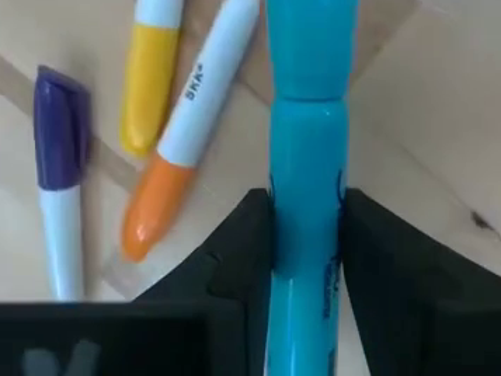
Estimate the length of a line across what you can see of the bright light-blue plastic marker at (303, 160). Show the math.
Physical size: about 1.6 cm
Edges: (270, 160), (345, 160)
Size in the image = 345 - 270 = 75 px
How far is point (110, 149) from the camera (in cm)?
14.5
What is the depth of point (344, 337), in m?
0.139
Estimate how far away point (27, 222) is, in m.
0.162
